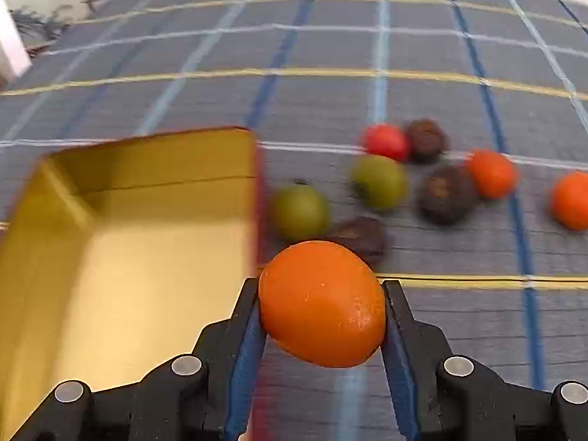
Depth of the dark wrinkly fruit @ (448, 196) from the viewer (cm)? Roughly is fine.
23 cm
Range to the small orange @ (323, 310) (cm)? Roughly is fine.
10 cm
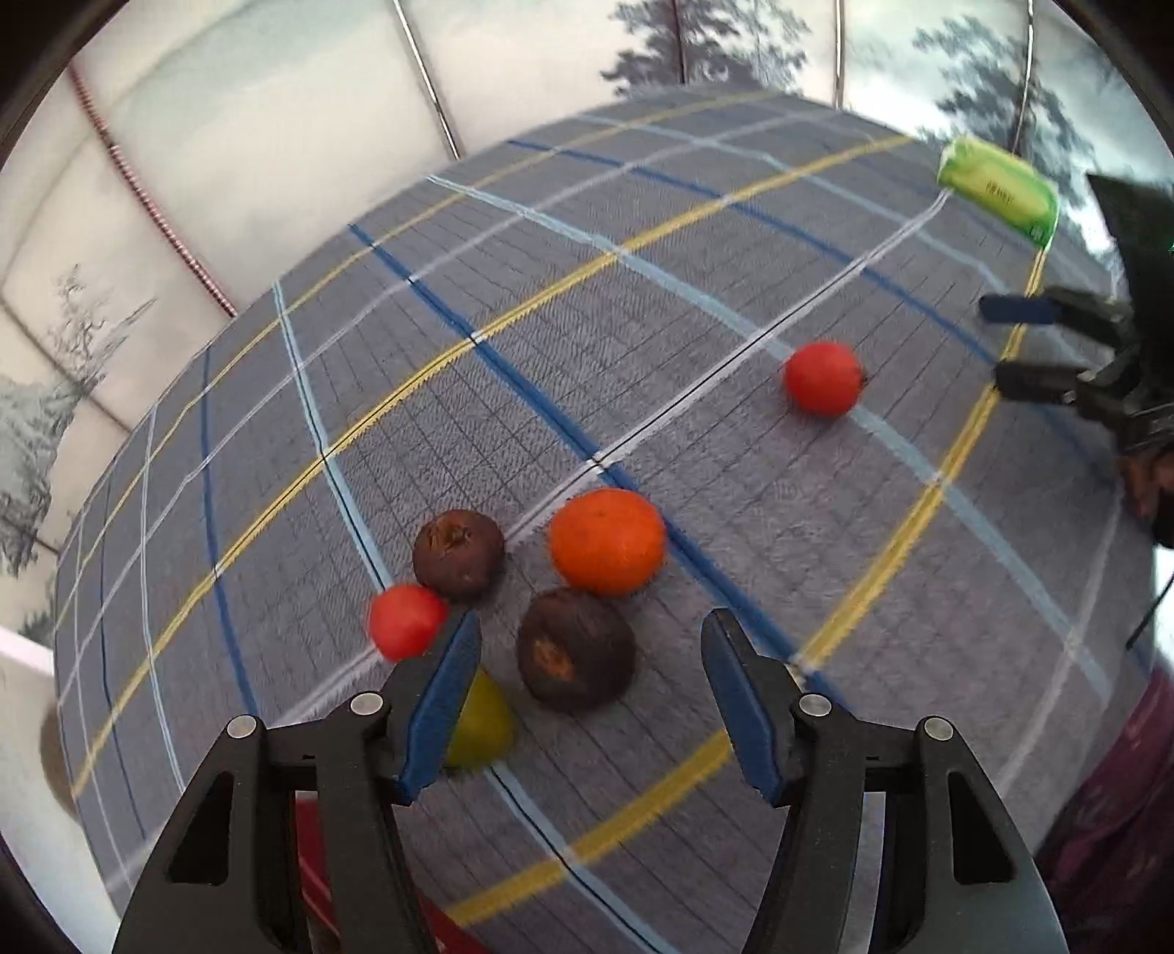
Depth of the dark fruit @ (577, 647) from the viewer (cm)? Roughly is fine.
13 cm
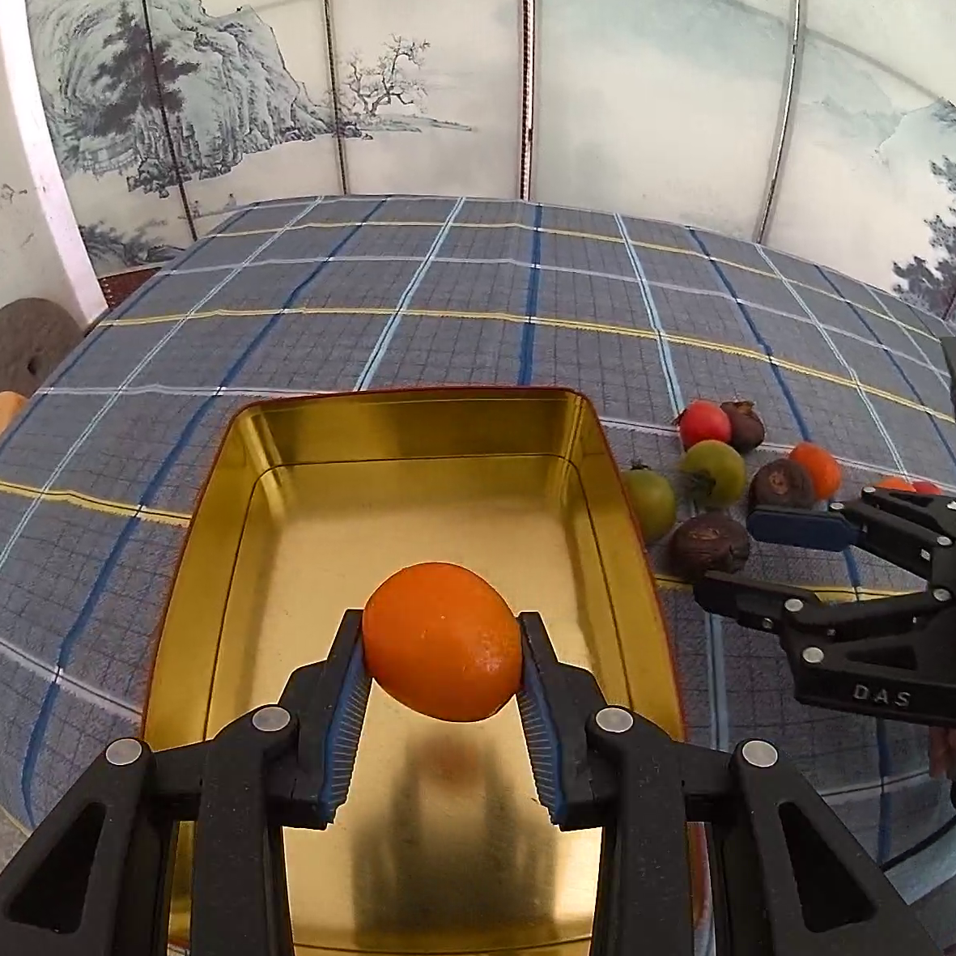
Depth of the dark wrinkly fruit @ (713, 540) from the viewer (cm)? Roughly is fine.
20 cm
